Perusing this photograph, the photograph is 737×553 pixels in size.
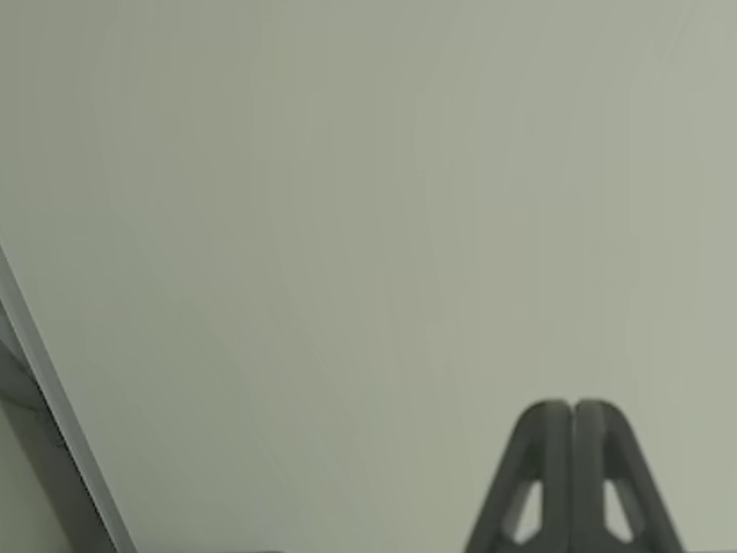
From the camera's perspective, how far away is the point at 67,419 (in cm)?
88.9

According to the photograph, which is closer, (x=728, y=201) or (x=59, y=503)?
(x=728, y=201)

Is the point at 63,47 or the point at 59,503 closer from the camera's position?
the point at 63,47

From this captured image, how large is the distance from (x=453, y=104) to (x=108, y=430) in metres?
0.461

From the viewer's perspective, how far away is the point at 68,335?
839mm

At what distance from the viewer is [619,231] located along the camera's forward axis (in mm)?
689

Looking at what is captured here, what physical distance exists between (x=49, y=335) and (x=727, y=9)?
62.3cm

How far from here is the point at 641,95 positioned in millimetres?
637

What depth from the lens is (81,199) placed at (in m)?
0.769

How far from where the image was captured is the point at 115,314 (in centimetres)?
81.8

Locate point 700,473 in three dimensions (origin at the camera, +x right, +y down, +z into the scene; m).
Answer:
(0.315, 0.188, 0.787)

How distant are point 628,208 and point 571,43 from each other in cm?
13.5

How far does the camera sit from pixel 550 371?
0.765 m

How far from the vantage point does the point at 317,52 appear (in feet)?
2.211

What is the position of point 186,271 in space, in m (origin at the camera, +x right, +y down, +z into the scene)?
(-0.143, -0.002, 0.785)

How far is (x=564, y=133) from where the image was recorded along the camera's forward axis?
2.173ft

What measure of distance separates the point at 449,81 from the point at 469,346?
0.230 metres

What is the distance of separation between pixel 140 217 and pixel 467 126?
275mm

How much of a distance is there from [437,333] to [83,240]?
0.293 meters

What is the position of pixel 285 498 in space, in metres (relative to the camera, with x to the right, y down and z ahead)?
(-0.079, 0.220, 0.894)
